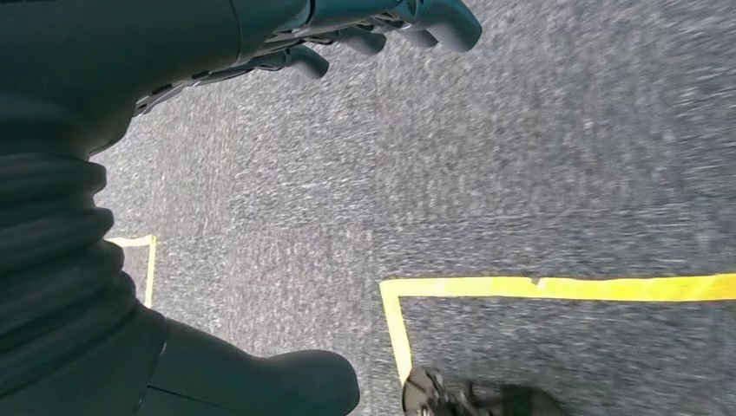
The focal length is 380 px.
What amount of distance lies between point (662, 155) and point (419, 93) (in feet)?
0.802

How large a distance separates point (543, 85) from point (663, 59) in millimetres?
96

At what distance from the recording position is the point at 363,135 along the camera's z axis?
47.7 centimetres

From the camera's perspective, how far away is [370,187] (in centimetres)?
46.3

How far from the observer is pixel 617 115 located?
0.335 m

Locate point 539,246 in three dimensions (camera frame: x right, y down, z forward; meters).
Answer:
(0.164, 0.040, 0.358)

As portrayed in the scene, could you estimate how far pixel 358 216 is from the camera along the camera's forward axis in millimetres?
468

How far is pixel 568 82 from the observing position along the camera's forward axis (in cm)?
35.9

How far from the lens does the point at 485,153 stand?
1.290 feet

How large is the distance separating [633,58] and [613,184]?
116mm

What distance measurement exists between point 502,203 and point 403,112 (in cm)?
16.1

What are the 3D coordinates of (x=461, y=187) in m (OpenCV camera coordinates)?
(0.100, -0.019, 0.404)

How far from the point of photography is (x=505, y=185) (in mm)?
380

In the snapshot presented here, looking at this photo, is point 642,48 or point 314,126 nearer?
point 642,48

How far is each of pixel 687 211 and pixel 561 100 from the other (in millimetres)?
143

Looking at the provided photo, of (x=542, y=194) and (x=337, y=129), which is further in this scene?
(x=337, y=129)

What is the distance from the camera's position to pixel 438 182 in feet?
1.370

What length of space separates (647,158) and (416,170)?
0.218m

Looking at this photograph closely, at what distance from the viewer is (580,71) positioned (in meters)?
0.355

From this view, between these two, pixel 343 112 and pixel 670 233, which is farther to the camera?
pixel 343 112

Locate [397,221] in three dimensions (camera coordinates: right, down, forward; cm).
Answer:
(3.4, 1.9, 43.9)
